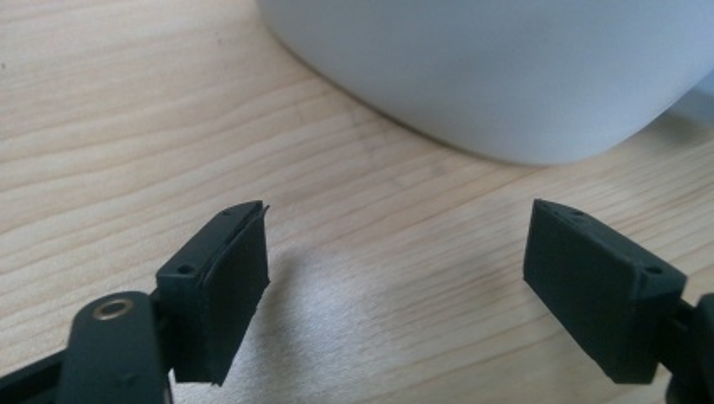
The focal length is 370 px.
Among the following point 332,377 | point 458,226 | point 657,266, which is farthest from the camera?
point 458,226

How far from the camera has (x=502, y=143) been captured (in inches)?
5.24

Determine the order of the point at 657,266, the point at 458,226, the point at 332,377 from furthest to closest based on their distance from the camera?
the point at 458,226, the point at 332,377, the point at 657,266

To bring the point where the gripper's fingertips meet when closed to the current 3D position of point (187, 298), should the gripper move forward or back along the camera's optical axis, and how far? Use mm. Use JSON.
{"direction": "back", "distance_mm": 51}

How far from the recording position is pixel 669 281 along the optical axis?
6.2cm

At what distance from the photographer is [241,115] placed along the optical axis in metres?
0.15

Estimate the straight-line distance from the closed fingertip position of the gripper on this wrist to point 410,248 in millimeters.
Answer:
16

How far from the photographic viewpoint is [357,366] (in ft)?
0.35

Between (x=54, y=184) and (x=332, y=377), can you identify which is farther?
(x=54, y=184)

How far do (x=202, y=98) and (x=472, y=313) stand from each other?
0.439ft

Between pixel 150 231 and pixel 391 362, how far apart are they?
0.09 metres

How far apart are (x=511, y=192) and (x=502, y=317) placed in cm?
4.5

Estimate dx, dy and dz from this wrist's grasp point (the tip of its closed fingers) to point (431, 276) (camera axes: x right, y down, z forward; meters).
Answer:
(0.015, 0.018, 0.008)

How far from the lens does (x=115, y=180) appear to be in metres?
0.14

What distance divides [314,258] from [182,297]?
0.06 meters

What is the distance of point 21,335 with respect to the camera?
111mm

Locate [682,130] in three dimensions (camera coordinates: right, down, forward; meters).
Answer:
(0.137, -0.030, 0.152)

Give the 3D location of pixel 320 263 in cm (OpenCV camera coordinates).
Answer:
(-1.1, 2.0, 12.0)

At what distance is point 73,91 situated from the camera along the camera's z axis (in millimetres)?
157

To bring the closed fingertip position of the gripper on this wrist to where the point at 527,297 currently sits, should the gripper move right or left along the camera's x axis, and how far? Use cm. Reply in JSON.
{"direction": "right", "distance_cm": 4.5}

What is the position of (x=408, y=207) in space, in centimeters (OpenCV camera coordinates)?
(1.9, 0.2, 13.0)

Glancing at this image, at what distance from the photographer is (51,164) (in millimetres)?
140

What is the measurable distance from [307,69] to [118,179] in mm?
89

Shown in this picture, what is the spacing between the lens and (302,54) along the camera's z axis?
15.7 centimetres

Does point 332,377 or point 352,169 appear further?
point 352,169

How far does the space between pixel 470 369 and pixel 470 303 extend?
19mm

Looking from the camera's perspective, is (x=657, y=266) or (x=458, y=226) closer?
(x=657, y=266)
